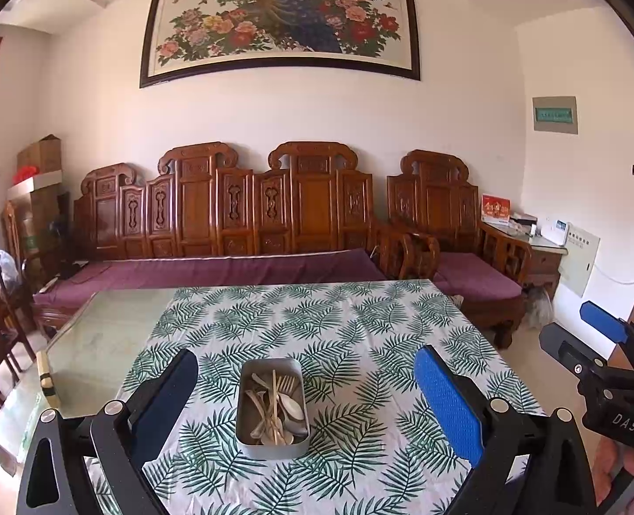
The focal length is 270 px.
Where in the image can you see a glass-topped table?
(101, 340)

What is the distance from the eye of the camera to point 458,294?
109.0 centimetres

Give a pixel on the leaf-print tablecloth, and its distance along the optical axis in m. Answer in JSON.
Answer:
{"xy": [342, 327], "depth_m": 0.725}

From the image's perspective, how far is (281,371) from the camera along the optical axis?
53.4 centimetres

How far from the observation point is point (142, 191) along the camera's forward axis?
142.0 cm

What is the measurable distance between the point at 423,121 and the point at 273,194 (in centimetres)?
107.8

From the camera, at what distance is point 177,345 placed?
0.609 m

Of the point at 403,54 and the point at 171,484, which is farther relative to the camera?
the point at 403,54

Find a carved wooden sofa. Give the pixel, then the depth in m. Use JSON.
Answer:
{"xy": [228, 221], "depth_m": 1.504}

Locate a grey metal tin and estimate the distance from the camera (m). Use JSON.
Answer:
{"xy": [272, 410], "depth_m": 0.433}

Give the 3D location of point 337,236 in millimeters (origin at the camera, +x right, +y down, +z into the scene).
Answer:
(118, -125, 1576)

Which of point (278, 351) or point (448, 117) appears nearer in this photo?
point (278, 351)

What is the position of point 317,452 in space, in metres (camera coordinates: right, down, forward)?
(0.005, 0.328, 0.371)

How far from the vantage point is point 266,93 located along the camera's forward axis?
4.507 feet

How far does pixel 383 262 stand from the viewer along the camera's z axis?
1.340 m

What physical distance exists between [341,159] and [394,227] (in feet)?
1.738

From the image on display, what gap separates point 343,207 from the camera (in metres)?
1.558

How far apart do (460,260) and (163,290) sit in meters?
1.557

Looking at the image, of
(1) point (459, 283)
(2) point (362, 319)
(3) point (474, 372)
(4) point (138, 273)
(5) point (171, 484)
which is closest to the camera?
(5) point (171, 484)

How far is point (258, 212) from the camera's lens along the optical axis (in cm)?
151.5

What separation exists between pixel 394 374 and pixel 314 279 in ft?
2.363
